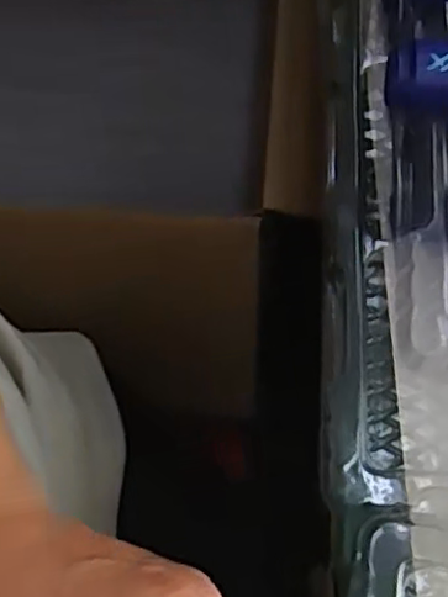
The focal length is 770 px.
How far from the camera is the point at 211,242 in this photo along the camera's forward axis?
1.724 feet

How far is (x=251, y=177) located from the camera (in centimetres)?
72.5

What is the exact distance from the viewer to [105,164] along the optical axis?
0.753 m

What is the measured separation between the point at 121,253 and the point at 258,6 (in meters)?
0.376

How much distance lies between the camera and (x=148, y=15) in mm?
814

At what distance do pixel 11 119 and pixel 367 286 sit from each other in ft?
1.736

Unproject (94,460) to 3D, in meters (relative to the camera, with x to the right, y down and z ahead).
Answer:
(-0.070, 0.088, 0.452)

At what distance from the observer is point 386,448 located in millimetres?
346

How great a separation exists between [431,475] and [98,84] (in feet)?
1.895

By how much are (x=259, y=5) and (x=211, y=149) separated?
0.172 meters

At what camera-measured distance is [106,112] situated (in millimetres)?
764

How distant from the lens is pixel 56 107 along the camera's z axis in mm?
795

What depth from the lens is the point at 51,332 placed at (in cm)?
55.8

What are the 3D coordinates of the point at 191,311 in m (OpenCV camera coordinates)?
(-0.020, 0.007, 0.542)

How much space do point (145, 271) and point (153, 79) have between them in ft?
1.004

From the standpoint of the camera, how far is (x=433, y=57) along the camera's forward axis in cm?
28.7

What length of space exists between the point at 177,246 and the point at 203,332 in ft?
0.205

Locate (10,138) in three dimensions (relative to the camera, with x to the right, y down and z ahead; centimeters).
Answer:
(-20.6, -15.9, 77.6)
